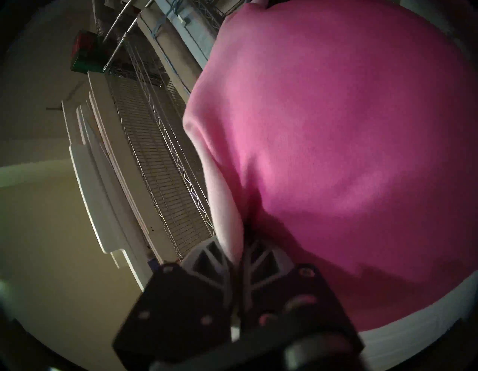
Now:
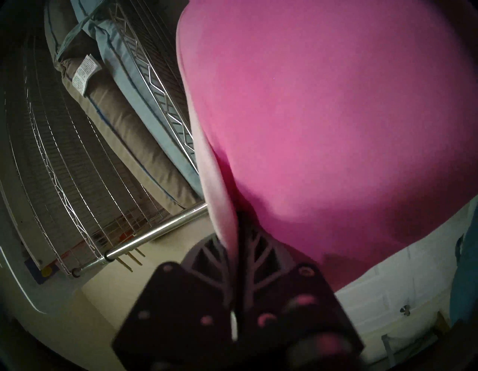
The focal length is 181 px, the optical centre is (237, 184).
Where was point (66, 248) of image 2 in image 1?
[184, 253]
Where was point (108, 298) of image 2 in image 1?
hidden
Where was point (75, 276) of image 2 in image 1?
hidden
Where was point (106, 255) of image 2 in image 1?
hidden
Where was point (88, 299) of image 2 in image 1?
hidden
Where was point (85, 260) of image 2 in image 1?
hidden
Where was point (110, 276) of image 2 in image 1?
hidden
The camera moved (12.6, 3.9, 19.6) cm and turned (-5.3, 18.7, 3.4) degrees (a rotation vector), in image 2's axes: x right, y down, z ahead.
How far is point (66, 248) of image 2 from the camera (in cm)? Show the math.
Match in image 1: (184, 253)
Lens distortion: too large to triangulate
Depth by eye ≈ 52.6 cm
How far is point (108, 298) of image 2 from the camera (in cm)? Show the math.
Match in image 1: hidden, so can't triangulate
Depth by eye ≈ 132.9 cm
